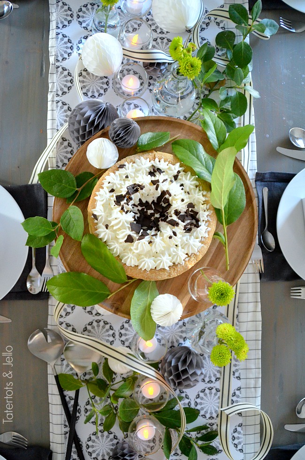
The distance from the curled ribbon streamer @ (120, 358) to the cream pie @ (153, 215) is thirty centimetres.
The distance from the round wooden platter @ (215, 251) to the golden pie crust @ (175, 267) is ten centimetres.
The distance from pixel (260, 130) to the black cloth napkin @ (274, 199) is sixteen centimetres.
